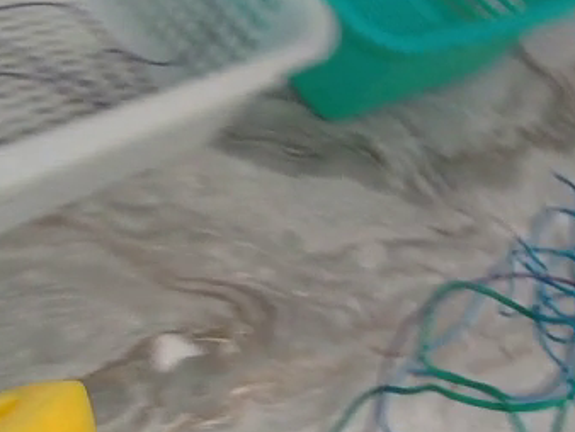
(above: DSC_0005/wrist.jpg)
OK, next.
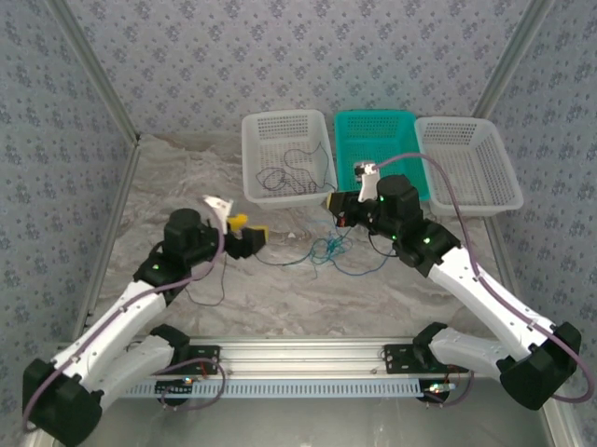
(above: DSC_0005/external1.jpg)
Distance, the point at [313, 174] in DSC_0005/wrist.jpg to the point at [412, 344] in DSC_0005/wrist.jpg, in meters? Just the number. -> 0.123
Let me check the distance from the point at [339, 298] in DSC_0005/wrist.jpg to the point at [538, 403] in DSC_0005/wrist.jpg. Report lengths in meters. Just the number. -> 0.128
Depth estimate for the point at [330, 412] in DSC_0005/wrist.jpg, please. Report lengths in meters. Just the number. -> 0.335
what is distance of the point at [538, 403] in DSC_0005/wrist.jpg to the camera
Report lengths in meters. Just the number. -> 0.374
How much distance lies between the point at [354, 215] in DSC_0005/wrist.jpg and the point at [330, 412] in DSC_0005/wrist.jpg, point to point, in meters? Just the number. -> 0.129
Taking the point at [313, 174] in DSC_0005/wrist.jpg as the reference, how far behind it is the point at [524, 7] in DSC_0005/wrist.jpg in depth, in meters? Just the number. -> 0.100
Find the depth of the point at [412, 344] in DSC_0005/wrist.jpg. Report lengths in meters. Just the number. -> 0.374
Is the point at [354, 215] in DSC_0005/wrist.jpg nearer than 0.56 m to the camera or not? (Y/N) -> Y
